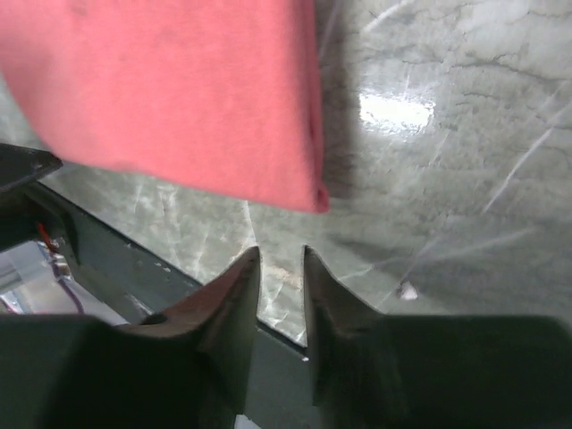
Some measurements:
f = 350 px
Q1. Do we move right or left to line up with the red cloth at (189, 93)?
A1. Left for the red cloth at (189, 93).

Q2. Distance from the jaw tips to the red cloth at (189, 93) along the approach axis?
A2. Around 5 centimetres forward.

